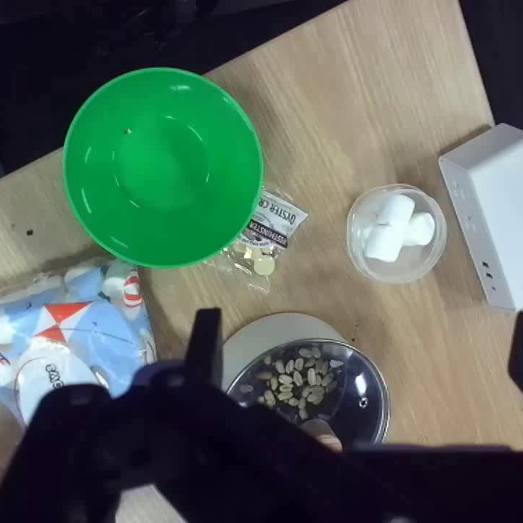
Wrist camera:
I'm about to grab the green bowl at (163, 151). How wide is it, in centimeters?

16

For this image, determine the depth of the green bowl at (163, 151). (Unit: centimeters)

48

